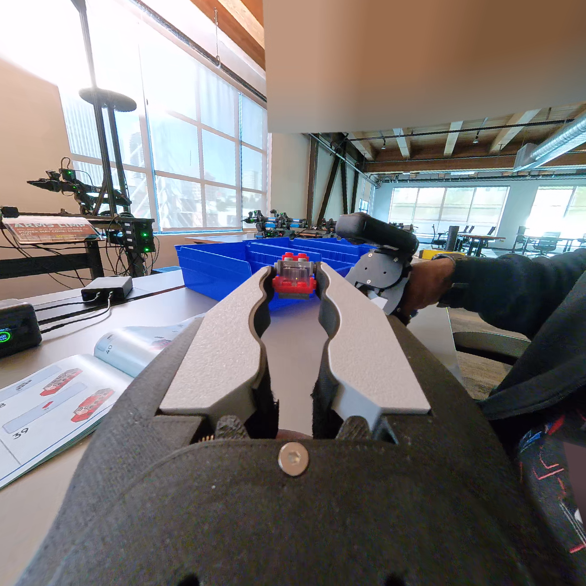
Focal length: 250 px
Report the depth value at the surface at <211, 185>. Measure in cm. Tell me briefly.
The range from the camera to the surface at <211, 185> is 357.3 cm.

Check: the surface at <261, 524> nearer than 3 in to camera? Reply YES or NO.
YES.

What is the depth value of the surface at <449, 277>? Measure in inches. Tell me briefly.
The z-distance from the camera to the surface at <449, 277> is 13.9 in.

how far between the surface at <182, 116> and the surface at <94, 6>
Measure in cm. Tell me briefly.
Going straight from the surface at <182, 116> to the surface at <94, 6> covers 100.3 cm.

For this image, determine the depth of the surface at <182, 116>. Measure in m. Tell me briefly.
From where the picture was taken, the surface at <182, 116> is about 2.980 m away.

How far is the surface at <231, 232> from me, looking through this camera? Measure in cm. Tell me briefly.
The z-distance from the camera to the surface at <231, 232> is 398.3 cm.

